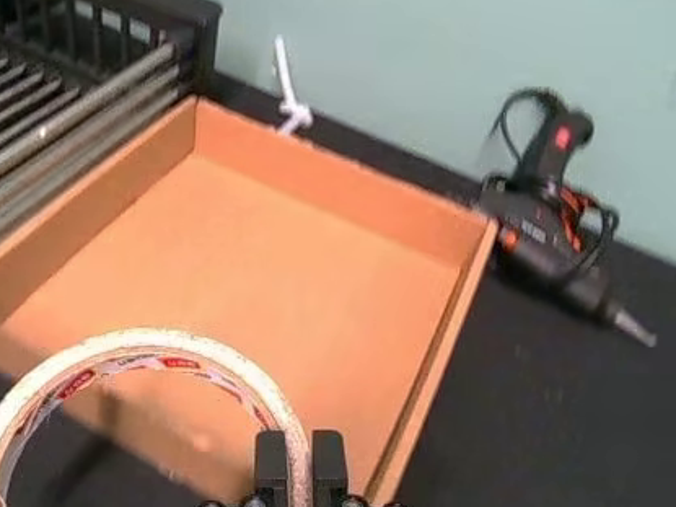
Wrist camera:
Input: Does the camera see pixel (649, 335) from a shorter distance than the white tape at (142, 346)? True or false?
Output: false
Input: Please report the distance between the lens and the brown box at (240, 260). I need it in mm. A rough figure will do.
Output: 354 mm
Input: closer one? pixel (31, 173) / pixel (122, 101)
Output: pixel (31, 173)
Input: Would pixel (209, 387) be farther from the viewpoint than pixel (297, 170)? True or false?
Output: false
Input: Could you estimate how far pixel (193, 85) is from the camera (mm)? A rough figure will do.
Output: 391 mm
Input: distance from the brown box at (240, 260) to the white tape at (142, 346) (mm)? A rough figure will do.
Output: 172 mm
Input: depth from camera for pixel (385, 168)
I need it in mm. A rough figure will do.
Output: 448 mm
